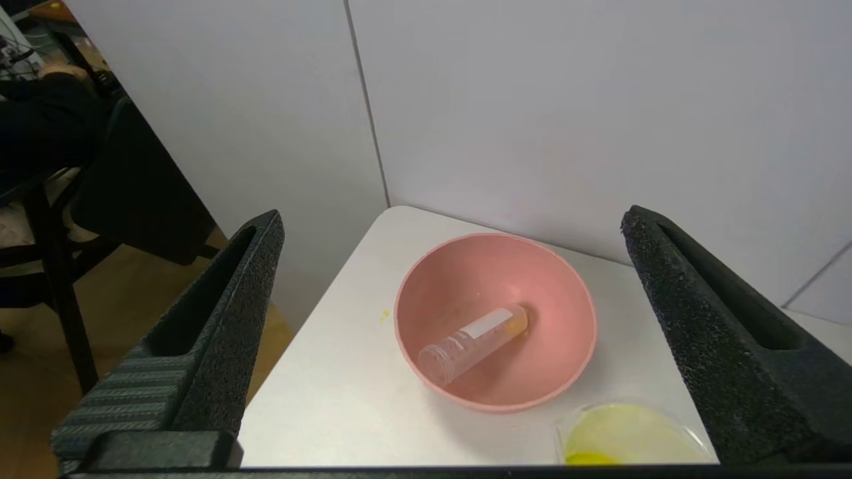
### In terms of depth, which comes first from the camera: the dark chair at (100, 200) or the yellow pigment tube at (473, 342)?
the yellow pigment tube

### Depth of the bowl at (565, 372) from the viewer (inches)?
11.8in

### Quick check: the yellow pigment tube at (473, 342) wider than 2in?
nope

### Between the dark chair at (100, 200) and the bowl at (565, 372), how far is it (inches)?
34.7in

